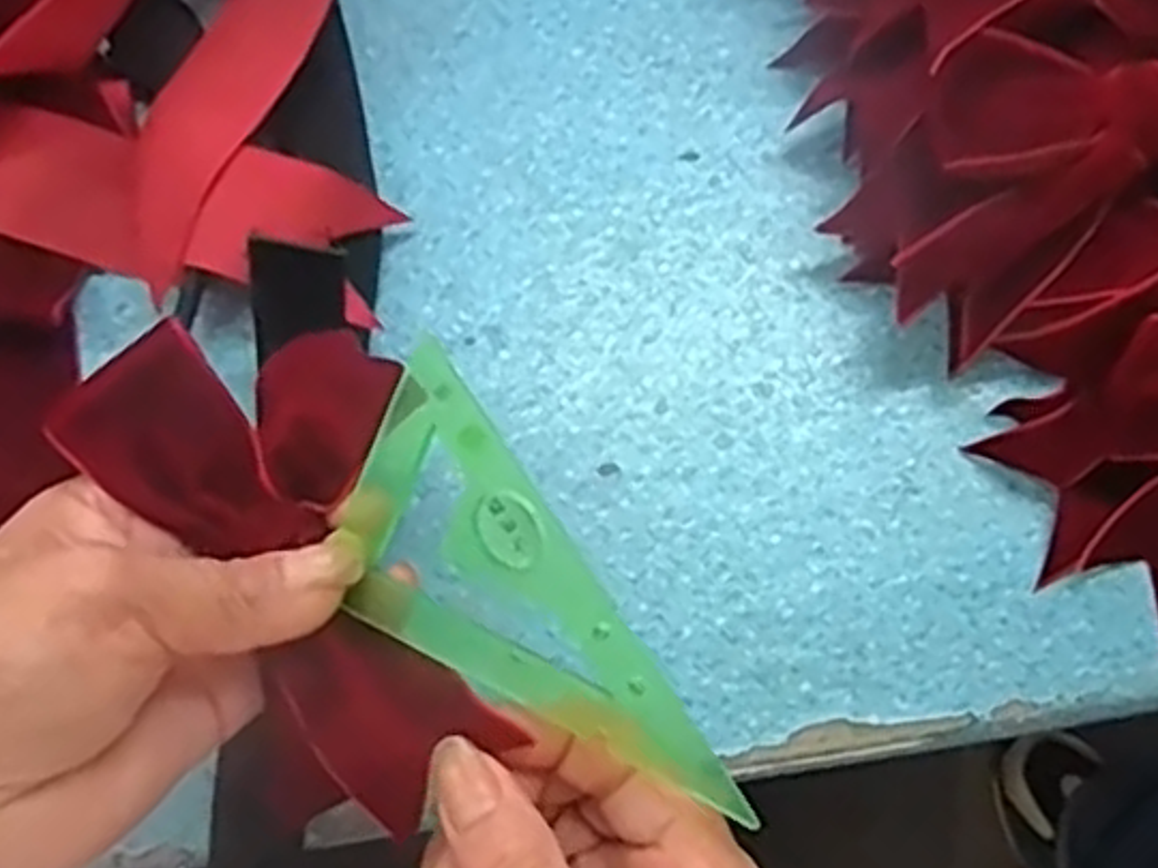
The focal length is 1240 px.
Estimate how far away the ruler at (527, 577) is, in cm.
28.0
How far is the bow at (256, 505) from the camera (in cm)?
29.1
